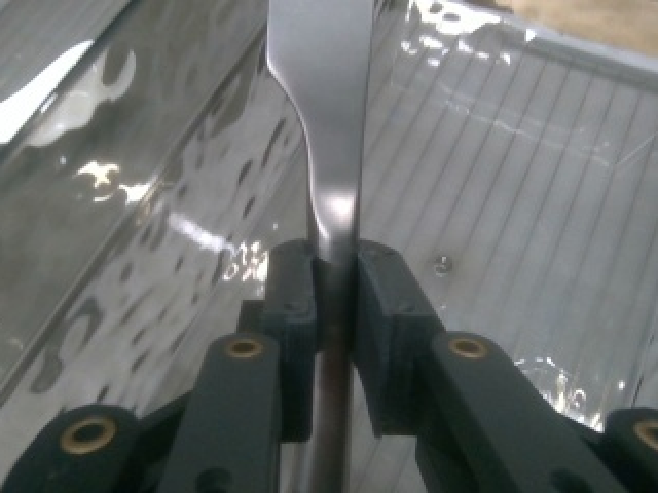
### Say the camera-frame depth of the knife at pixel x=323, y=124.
about 85 millimetres

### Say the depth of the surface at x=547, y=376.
about 163 millimetres

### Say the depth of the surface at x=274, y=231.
about 181 millimetres

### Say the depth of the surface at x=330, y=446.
about 93 millimetres

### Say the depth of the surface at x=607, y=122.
about 201 millimetres

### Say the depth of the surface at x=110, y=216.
about 158 millimetres

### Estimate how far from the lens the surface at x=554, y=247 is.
about 181 millimetres

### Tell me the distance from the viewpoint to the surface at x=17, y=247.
about 125 millimetres

